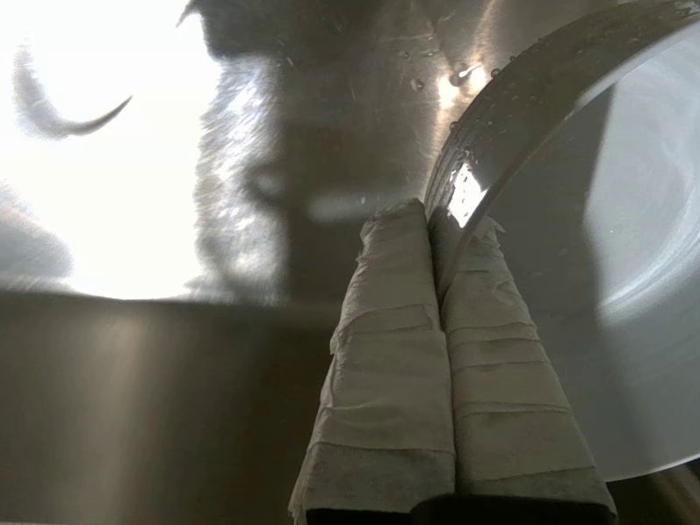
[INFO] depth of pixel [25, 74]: 24.4 centimetres.
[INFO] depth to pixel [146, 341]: 29.6 centimetres.
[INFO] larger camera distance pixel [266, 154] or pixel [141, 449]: Pixel [266, 154].
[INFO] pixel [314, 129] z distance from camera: 29.1 centimetres.
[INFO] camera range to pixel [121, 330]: 29.6 centimetres.
